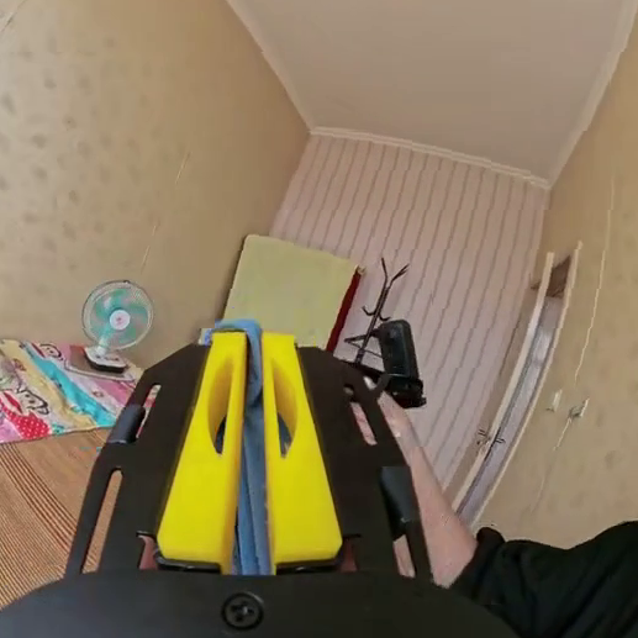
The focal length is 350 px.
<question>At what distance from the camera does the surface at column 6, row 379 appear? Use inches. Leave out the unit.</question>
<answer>38.1</answer>
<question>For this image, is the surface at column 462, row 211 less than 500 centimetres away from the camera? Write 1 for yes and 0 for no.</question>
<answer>1</answer>
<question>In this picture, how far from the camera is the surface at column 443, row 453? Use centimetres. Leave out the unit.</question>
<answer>258.6</answer>
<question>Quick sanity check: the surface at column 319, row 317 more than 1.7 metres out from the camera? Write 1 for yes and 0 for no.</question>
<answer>1</answer>
